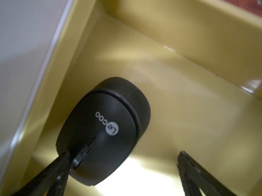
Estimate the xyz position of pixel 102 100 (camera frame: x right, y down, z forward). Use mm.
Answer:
(-23, 2, 89)

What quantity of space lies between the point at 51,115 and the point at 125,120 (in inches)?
3.70

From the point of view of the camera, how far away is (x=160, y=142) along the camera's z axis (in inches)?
4.32

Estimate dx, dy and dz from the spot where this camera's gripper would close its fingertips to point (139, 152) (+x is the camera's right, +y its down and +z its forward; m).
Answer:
(0.013, 0.001, 0.016)

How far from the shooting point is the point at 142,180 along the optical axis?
4.40 inches

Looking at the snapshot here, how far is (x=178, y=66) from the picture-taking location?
107 millimetres

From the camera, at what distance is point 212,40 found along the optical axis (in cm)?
7.0

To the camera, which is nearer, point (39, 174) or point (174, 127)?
point (39, 174)

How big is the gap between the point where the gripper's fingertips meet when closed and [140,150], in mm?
21

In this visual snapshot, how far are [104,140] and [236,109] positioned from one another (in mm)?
116

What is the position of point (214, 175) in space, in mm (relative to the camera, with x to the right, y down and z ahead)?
(75, 65, 104)

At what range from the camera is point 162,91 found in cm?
10.9

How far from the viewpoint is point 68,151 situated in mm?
94

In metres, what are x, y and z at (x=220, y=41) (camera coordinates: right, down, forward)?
(0.053, -0.031, 0.068)

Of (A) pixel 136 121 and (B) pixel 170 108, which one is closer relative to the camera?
(A) pixel 136 121

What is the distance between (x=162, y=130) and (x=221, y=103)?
0.057m

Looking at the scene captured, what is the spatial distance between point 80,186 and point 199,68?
0.164 meters

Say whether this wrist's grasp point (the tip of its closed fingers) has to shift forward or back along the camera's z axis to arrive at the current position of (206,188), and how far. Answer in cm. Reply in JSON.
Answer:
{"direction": "back", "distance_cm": 2.9}

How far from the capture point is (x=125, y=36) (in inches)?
4.38

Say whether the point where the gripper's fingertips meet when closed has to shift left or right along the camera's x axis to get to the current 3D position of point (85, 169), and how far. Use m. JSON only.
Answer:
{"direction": "left", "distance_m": 0.033}

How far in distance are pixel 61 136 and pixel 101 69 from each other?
7.1cm

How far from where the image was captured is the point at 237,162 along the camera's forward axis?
101 millimetres

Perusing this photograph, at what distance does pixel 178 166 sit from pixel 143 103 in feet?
0.192

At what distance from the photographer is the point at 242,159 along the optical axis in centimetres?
10.1
